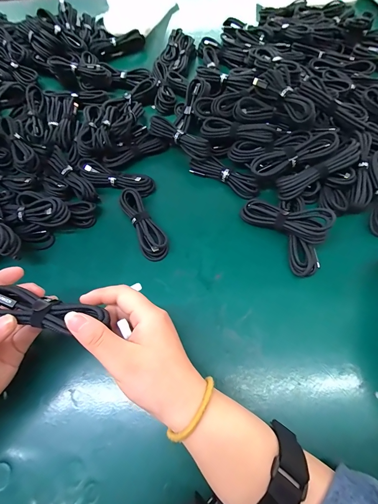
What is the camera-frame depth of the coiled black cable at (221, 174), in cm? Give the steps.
Opposite edges: (191, 159), (258, 192)
True size parallel to the image plane ~ 11.0 cm
Size in the image = sqrt((258 - 191)**2 + (192 - 159)**2) = 75 px
Focal length ~ 260 px
Depth = focal length * true size / size in the image = 260 * 11.0 / 75 = 38.1 cm
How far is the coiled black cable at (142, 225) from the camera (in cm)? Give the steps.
Opposite edges: (128, 188), (161, 260)
True size parallel to the image plane ~ 10.6 cm
Size in the image = sqrt((161 - 128)**2 + (260 - 188)**2) = 79 px
Depth = focal length * true size / size in the image = 260 * 10.6 / 79 = 34.9 cm
